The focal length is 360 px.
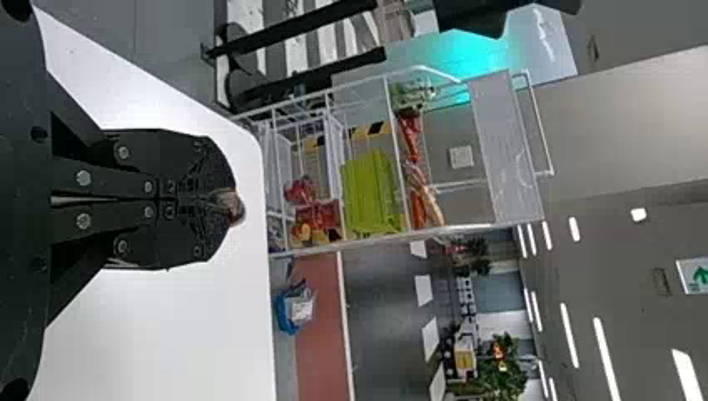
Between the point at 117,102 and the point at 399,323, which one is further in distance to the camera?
the point at 399,323

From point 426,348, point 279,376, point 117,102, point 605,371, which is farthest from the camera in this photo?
point 426,348

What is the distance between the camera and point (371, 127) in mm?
2290

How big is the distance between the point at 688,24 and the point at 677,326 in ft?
8.10

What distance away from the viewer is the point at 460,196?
208.6 cm

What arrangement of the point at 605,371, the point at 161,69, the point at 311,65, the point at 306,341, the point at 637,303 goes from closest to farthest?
the point at 161,69
the point at 306,341
the point at 311,65
the point at 637,303
the point at 605,371

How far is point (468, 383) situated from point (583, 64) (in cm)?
666.7

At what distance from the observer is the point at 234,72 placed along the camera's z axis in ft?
6.75

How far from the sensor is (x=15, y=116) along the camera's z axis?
0.10 meters

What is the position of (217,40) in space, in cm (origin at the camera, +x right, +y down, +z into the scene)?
(-76.1, -88.2, 200.7)

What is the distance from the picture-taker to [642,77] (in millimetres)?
1874

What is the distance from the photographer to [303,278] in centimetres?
248.5

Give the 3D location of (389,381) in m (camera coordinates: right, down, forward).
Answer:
(0.394, 2.021, 3.975)

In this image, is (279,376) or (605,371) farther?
(605,371)

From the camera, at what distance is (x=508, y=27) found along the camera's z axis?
221.8 centimetres

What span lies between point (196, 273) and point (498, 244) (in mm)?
13027

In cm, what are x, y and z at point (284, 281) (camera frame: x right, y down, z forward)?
(-42.9, 51.1, 223.4)

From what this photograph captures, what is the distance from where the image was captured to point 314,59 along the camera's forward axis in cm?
335.2

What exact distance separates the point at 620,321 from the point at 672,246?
1948 mm

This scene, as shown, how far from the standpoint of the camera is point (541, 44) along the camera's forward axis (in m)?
2.13

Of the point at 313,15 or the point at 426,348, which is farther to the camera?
the point at 426,348

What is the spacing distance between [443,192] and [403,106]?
0.72 m

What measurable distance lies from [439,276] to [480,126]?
27.096 ft
